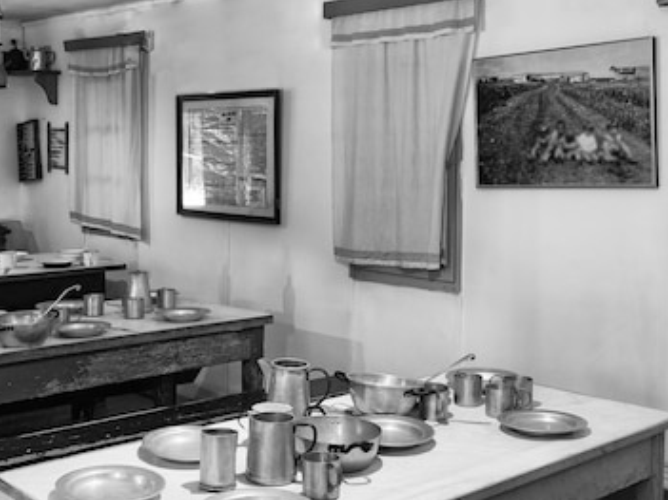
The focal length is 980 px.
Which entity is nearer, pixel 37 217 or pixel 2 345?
pixel 2 345

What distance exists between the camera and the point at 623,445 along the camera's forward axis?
10.8ft

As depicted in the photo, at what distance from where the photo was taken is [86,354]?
455 cm

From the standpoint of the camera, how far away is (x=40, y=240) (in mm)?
8399

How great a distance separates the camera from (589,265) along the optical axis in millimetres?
4542

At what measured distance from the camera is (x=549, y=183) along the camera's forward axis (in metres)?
4.65

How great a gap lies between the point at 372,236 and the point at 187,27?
2317mm

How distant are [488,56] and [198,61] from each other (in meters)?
2.45

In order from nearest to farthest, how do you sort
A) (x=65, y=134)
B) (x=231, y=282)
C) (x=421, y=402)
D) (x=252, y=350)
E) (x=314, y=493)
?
(x=314, y=493), (x=421, y=402), (x=252, y=350), (x=231, y=282), (x=65, y=134)

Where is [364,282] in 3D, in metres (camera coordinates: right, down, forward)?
(0.17, 0.19, 5.61)

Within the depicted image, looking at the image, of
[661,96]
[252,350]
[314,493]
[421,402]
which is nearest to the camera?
[314,493]

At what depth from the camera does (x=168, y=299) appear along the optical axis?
17.5ft

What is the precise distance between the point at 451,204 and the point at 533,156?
0.55m

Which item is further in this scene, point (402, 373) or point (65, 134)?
point (65, 134)

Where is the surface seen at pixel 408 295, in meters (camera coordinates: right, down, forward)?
(0.40, 0.25, 5.37)

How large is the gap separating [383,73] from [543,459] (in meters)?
2.82

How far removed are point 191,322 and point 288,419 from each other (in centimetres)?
245

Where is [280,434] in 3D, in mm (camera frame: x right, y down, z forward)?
(-148, 512, 2688)

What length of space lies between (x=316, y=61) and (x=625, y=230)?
87.3 inches

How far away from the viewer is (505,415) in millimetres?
3411

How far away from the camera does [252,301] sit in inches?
252

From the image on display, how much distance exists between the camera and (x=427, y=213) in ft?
16.7

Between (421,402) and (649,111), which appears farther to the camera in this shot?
(649,111)
